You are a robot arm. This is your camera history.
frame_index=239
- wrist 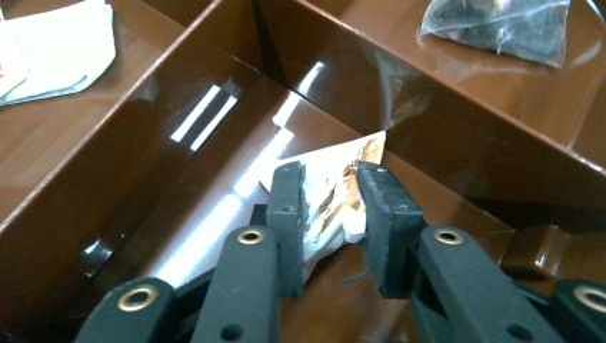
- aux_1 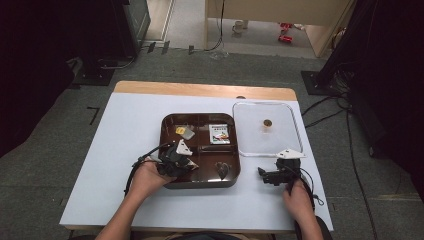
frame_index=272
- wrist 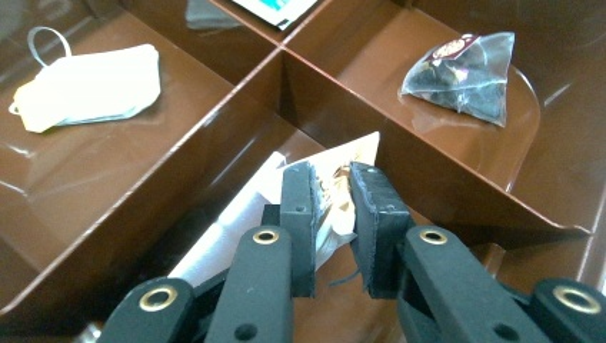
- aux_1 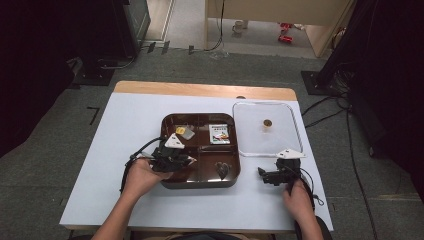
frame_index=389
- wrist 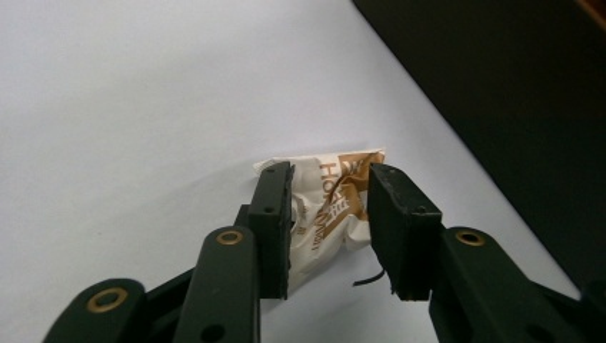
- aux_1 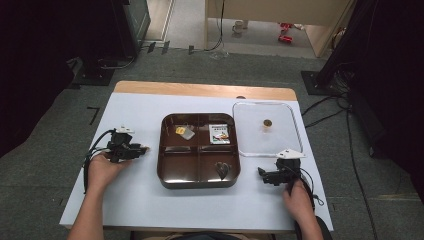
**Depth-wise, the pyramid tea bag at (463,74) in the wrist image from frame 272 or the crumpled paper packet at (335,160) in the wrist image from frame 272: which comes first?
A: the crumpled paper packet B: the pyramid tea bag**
A: the crumpled paper packet

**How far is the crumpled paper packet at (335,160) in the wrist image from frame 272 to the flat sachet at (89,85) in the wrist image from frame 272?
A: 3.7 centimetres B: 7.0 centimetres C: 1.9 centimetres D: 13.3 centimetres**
D: 13.3 centimetres

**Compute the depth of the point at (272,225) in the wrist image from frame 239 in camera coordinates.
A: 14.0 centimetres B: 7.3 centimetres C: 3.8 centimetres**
B: 7.3 centimetres

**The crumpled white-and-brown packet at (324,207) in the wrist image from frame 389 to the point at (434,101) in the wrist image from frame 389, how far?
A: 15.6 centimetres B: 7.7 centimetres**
B: 7.7 centimetres

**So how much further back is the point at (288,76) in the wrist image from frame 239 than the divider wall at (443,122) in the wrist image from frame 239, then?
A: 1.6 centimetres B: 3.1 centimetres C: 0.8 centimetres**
B: 3.1 centimetres

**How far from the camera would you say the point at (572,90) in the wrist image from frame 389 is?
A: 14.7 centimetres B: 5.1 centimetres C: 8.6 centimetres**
C: 8.6 centimetres

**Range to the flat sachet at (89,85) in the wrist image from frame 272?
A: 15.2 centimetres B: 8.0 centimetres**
A: 15.2 centimetres

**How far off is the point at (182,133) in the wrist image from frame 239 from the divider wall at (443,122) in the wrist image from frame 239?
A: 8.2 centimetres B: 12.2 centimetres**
A: 8.2 centimetres

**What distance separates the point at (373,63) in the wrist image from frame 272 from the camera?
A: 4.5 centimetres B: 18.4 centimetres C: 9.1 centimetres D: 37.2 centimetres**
B: 18.4 centimetres

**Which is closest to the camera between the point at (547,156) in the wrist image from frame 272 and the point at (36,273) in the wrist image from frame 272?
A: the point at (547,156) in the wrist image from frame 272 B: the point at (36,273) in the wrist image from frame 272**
B: the point at (36,273) in the wrist image from frame 272

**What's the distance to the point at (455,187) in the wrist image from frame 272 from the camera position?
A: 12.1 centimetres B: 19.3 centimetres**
A: 12.1 centimetres

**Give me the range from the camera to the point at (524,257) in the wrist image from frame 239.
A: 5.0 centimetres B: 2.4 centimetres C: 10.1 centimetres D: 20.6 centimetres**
C: 10.1 centimetres

